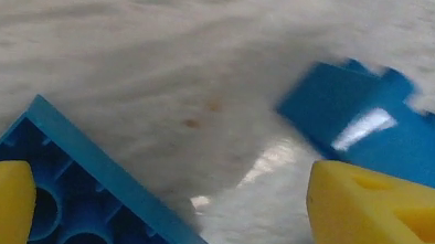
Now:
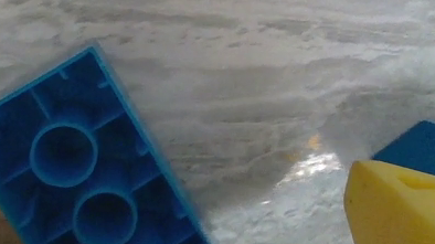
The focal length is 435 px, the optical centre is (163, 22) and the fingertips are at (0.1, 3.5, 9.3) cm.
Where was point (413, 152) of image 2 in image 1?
[311, 98]
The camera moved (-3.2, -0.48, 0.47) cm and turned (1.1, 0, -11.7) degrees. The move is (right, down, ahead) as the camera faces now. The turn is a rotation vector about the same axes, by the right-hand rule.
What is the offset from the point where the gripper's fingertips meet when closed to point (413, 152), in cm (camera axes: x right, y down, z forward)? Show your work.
Same point in image 1: (311, 98)
Lens distortion: small
Without the rotation = (311, 98) rotated by (-1.1, 0, 11.7) degrees = (292, 135)
Shift in x = 292 - 413 = -121 px
Pixels from centre = 292 - 163 = 129 px
Depth = (focal length * move right - pixels from centre * move ahead) / shift = (435 * (-3.2) - 129 * 0.47) / (-121) = (-1392 - 60.63) / (-121) = -1452.63 / (-121) = 12.0 cm
Right of the camera = (x - centre x) * depth / focal length = (413 - 163) * 12.0 / 435 = 6.9 cm
Down from the camera = (y - centre y) * depth / focal length = (152 - 22) * 12.0 / 435 = 3.6 cm
From the fingertips = (right, down, depth) - fingertips = (6.9, 3.6, 12.0) - (0.1, 3.5, 9.3) = (6.8, 0.1, 2.7) cm
Between the fingers? no
